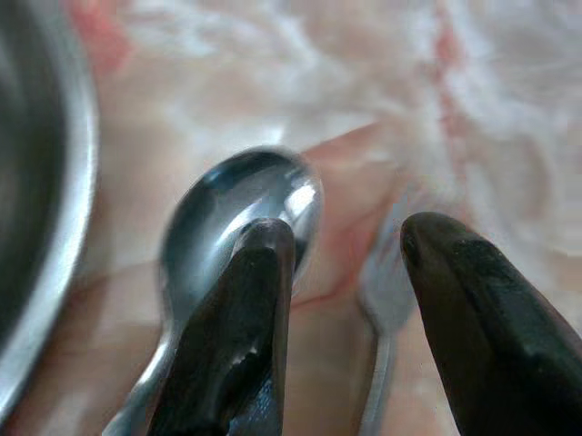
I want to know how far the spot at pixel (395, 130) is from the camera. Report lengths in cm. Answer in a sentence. In camera coordinates, the spot at pixel (395, 130) has a depth of 17.2 cm.
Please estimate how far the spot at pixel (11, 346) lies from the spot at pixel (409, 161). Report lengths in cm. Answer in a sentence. The segment joining the spot at pixel (11, 346) and the spot at pixel (409, 161) has a length of 15.6 cm.
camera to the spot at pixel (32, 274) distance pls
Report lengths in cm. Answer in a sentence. The range from the camera to the spot at pixel (32, 274) is 6.7 cm.
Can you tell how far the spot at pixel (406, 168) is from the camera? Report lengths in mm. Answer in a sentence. In camera coordinates, the spot at pixel (406, 168) has a depth of 165 mm.
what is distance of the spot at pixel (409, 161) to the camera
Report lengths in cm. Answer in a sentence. The spot at pixel (409, 161) is at a depth of 16.8 cm.
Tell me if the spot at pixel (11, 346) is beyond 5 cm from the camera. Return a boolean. True
